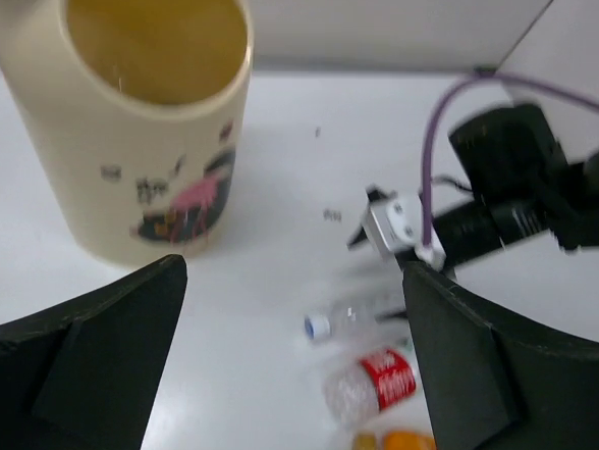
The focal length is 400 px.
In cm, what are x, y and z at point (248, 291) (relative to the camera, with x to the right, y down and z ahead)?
(-6.6, 8.5, 51.6)

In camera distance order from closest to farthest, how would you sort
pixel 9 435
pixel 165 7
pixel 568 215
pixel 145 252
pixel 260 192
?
pixel 9 435 → pixel 568 215 → pixel 165 7 → pixel 145 252 → pixel 260 192

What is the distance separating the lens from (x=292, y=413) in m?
0.455

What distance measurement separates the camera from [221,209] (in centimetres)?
48.3

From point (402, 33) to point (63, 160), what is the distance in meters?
0.711

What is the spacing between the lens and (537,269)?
65.8 cm

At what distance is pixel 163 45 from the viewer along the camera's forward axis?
355 millimetres

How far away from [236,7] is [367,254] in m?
0.375

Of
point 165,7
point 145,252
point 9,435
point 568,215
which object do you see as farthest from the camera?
point 145,252

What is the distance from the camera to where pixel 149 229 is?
41.0cm

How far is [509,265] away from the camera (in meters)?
0.646

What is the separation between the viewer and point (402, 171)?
2.284 feet

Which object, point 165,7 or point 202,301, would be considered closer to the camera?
point 165,7

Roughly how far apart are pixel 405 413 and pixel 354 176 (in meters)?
0.361

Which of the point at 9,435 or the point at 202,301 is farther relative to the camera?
the point at 202,301

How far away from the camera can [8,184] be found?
1.671ft

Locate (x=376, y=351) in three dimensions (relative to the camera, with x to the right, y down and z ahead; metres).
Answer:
(0.092, 0.151, 0.478)

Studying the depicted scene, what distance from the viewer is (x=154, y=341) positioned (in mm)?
123

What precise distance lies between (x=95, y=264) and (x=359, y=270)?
343mm

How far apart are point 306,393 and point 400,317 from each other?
0.147 meters

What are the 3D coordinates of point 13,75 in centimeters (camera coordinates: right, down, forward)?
(-19.0, -10.0, 26.7)

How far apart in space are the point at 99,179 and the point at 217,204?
14.1 cm

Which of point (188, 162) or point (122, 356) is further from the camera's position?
point (188, 162)
